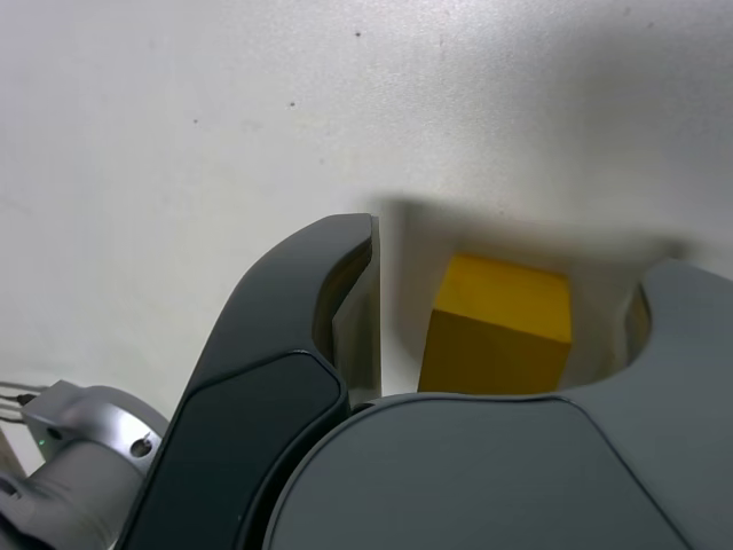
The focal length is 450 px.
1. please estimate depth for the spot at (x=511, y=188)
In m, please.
~0.142 m
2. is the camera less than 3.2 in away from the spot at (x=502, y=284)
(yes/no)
No
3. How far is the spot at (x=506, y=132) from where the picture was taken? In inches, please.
~5.3 in
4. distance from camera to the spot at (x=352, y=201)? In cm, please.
~16.4 cm
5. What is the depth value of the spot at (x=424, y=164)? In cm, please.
~14.8 cm
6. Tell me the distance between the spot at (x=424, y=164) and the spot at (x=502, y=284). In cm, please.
~4.7 cm
